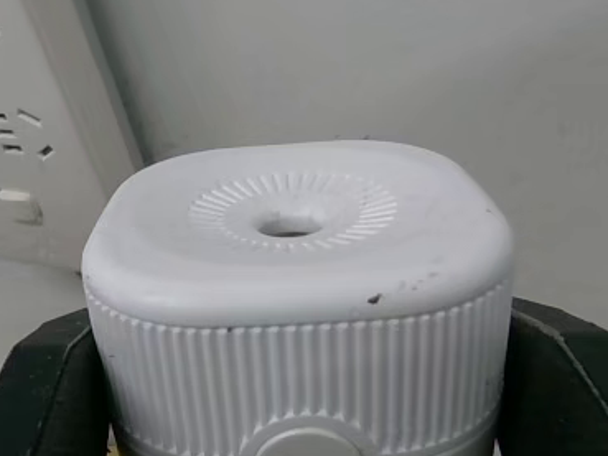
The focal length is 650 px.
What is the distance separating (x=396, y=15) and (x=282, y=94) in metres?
0.043

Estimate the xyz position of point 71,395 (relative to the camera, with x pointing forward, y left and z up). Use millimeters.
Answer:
(73, 27, -20)

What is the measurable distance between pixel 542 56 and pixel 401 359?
0.129 metres

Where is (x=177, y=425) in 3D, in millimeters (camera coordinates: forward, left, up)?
(75, 15, -23)

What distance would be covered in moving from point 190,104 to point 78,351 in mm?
149

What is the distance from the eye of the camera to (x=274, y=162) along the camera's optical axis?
0.110 meters

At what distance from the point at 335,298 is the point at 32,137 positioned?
166 millimetres

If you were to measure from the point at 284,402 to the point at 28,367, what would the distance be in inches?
1.21

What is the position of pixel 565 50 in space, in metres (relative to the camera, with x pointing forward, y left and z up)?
(0.172, -0.067, 0.045)

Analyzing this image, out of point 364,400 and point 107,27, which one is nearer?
point 364,400

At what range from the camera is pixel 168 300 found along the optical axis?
2.75 inches

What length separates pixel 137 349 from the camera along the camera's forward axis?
7.3 centimetres

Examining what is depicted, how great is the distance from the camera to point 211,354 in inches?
2.77

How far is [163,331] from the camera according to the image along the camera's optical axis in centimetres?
7.1

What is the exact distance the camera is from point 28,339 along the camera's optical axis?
8.1 centimetres

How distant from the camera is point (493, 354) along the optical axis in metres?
0.080

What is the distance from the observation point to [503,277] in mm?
76

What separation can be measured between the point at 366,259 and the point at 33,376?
4.1cm

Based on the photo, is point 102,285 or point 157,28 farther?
point 157,28

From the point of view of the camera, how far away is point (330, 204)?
9.3 centimetres

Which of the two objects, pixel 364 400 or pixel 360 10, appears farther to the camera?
pixel 360 10
